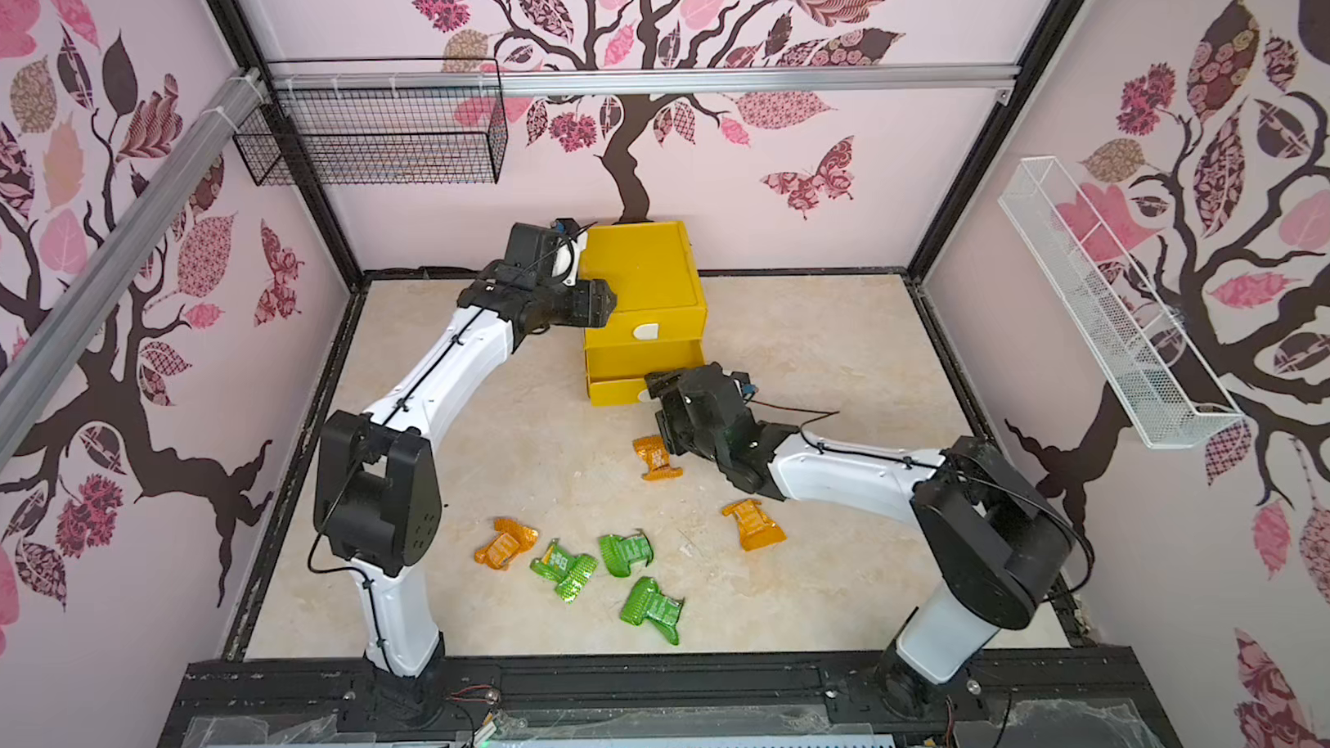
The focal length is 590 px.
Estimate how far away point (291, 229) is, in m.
1.067
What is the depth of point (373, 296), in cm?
121.1
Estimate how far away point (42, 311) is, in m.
0.586
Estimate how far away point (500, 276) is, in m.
0.708
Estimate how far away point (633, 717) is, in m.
0.739
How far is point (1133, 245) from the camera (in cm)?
76.5
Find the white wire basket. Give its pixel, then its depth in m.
(1140, 355), 0.762 m
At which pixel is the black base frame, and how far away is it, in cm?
(1041, 723), 73.2 cm
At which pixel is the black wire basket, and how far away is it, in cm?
(313, 123), 107.0 cm
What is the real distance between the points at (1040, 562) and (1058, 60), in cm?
80.5
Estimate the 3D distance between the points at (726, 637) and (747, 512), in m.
0.175
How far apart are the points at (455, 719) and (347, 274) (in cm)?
84.7
